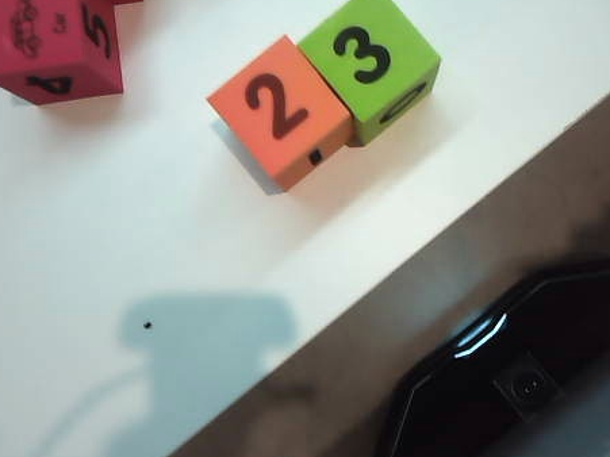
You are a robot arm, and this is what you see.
1. i need the depth for the orange foam cube located at (279,114)
[A] 20.6 cm
[B] 29.7 cm
[C] 14.3 cm
[D] 10.0 cm
[B]
2. Is the lime-green foam cube located at (369,46) in excess of 20 cm from the lens?
[A] Yes
[B] No
[A]
3. What depth would a depth sensor at the camera report for the spot at pixel (15,372)?
[A] 18.5 cm
[B] 35.1 cm
[B]
4. Estimate the real-world distance between the orange foam cube located at (279,114) and the spot at pixel (2,425).
[A] 6.0 cm
[B] 22.8 cm
[C] 11.7 cm
[B]
5. How far do you reckon the spot at pixel (15,372) is from the lime-green foam cube located at (369,46)?
[A] 36.2 cm
[B] 25.7 cm
[C] 13.0 cm
[D] 18.2 cm
[B]
6. Which of the spot at pixel (14,344) and the spot at pixel (283,442) is at the greater distance from the camera?
[A] the spot at pixel (283,442)
[B] the spot at pixel (14,344)
[A]
7. How far is it from the spot at pixel (61,207) over to the spot at pixel (283,442)?
[A] 81.8 cm
[B] 41.5 cm
[C] 114.8 cm
[D] 58.3 cm
[A]
